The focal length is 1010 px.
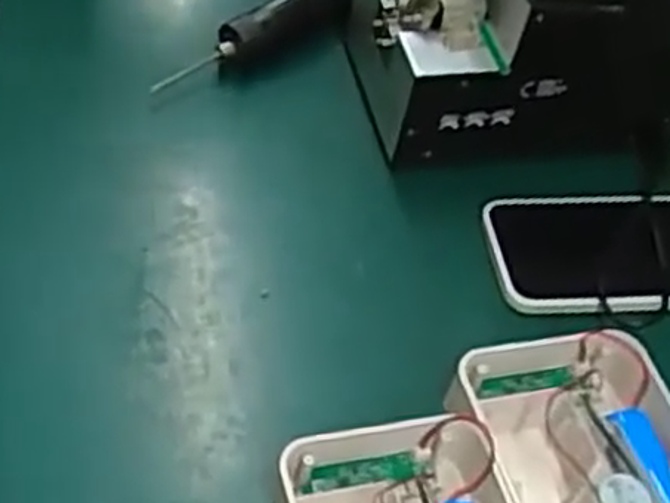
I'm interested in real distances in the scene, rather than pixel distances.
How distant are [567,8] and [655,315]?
176 millimetres

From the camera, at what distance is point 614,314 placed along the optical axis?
0.590 m

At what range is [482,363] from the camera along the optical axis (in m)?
0.524

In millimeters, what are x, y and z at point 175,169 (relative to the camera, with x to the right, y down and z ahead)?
(-99, -50, 619)

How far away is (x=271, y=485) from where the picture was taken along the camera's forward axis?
0.494 m

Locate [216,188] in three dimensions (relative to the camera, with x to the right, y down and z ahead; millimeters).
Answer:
(-72, -38, 610)

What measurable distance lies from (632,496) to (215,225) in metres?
0.257

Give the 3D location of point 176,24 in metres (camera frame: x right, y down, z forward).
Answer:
(-0.120, -0.173, 0.752)

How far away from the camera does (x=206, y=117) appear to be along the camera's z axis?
25.80 inches

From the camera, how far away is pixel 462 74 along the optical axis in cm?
58.8

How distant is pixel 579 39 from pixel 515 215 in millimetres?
111

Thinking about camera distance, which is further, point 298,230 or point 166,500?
point 298,230

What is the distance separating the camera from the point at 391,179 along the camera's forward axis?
24.93 inches

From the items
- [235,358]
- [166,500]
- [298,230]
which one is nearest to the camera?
[166,500]

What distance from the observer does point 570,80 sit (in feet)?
1.995

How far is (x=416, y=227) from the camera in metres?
0.617

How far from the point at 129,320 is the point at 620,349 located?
25.2 cm

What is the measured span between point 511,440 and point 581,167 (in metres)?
0.205

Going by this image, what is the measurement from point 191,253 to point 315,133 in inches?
4.98

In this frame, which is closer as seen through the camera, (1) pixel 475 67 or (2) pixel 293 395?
(2) pixel 293 395

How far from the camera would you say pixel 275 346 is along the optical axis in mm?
548

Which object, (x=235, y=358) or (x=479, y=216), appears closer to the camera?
(x=235, y=358)

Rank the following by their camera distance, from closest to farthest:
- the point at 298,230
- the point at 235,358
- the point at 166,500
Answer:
the point at 166,500 → the point at 235,358 → the point at 298,230
